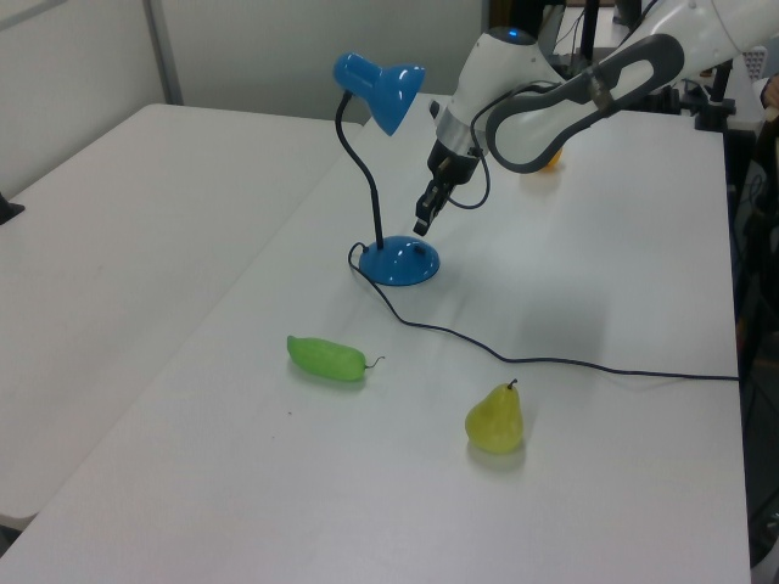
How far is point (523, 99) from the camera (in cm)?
95.3
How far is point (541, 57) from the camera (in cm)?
101.1
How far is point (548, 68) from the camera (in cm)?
101.5
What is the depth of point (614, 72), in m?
0.89
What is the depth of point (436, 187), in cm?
114.3
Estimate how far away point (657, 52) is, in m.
0.87
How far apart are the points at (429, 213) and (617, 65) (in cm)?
36.7
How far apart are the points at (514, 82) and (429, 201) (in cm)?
22.1
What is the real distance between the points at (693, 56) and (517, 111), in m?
0.21
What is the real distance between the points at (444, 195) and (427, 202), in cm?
3.9
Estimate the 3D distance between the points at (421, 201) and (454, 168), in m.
0.07
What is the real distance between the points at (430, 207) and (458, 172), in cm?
6.8
